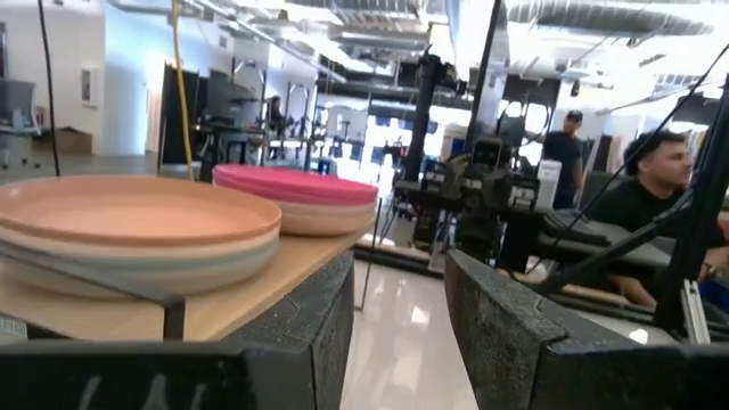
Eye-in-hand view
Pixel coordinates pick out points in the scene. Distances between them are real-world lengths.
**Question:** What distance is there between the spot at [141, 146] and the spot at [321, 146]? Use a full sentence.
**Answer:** The Euclidean distance from the spot at [141, 146] to the spot at [321, 146] measures 9.1 feet.

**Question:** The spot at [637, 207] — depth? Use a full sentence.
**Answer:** The camera is separated from the spot at [637, 207] by 4.6 feet.

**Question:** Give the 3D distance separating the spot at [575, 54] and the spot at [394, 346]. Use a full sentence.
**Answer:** The direct distance between the spot at [575, 54] and the spot at [394, 346] works out to 17.6 feet.

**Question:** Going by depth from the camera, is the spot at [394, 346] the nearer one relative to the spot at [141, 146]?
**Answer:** Yep

